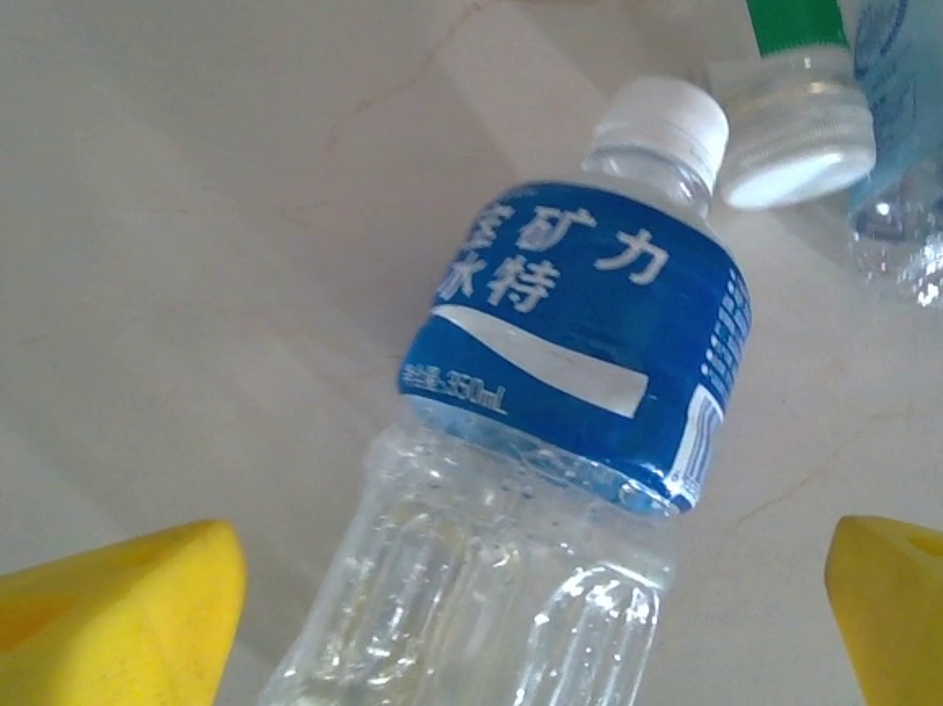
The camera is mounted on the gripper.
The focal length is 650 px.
Prompt: Work out how the tool tip must move in its own frame to touch the blue-labelled bottle located at (574, 347).
Response: 0.3 inches to the right; 0.9 inches up; 0.9 inches forward

